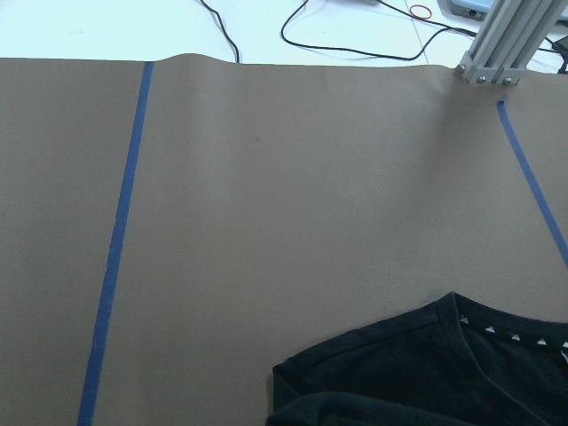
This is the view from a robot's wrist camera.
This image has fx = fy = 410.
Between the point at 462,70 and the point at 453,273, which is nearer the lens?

The point at 453,273

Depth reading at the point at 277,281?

29.1 centimeters

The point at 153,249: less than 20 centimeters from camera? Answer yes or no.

No

